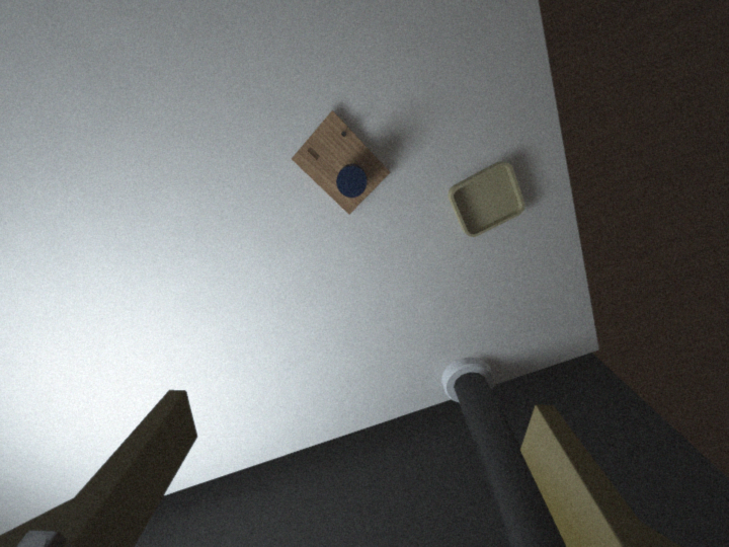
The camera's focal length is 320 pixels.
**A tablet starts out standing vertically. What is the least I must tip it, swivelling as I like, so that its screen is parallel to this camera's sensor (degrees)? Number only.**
67

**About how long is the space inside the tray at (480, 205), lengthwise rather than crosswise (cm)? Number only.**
7.9

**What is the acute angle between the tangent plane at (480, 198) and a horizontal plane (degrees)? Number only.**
0

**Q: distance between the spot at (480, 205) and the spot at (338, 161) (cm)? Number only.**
20.6

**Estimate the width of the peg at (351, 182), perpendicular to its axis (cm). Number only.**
3.8

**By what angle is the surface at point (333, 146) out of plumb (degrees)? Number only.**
90

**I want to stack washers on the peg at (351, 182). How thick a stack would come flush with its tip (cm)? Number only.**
3.8

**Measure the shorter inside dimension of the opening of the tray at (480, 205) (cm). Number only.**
7.0

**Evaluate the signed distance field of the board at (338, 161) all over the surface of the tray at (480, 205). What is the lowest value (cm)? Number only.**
8.6

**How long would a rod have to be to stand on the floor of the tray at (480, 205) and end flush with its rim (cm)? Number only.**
1.2

